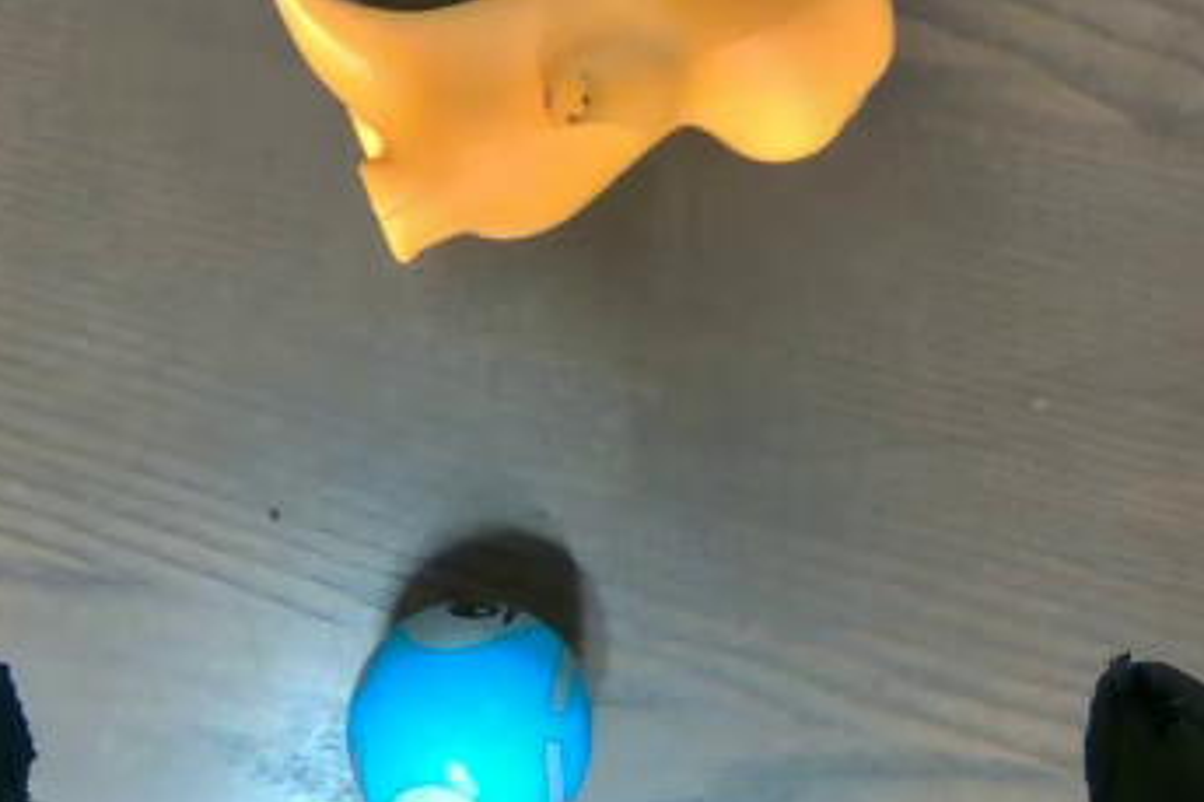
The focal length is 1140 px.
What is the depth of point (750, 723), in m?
0.31
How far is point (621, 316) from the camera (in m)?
0.32
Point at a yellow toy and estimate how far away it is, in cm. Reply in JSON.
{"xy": [719, 33], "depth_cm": 26.3}
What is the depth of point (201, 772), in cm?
30.5
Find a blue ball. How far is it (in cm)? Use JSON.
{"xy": [470, 705], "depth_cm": 25.3}
